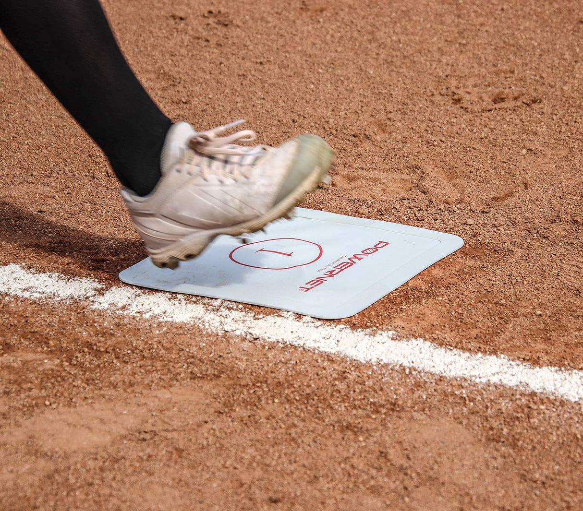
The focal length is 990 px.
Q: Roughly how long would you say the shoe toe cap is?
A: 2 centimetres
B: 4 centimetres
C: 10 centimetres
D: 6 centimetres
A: C
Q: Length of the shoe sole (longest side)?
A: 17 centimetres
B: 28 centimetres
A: B
